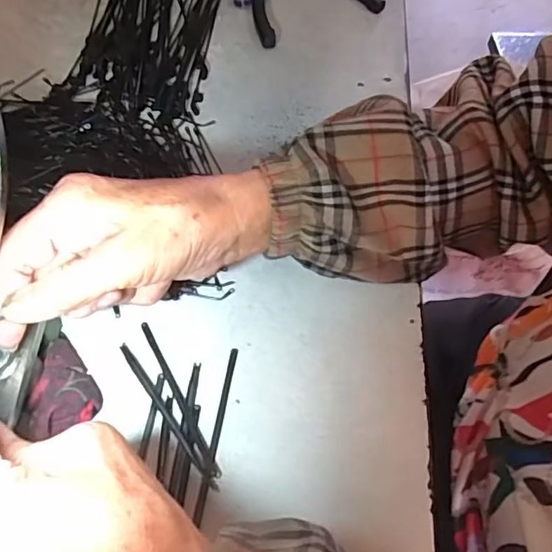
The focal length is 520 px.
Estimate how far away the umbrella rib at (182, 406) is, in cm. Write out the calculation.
Opposite edges: (145, 323), (216, 479)
Physical size ≈ 9.7 cm
Size in pixels = √((216 - 145)² + (479 - 323)²) = 171 px
Depth = focal length × physical size / size in pixels = 520 × 9.7 / 171 = 29.5 cm
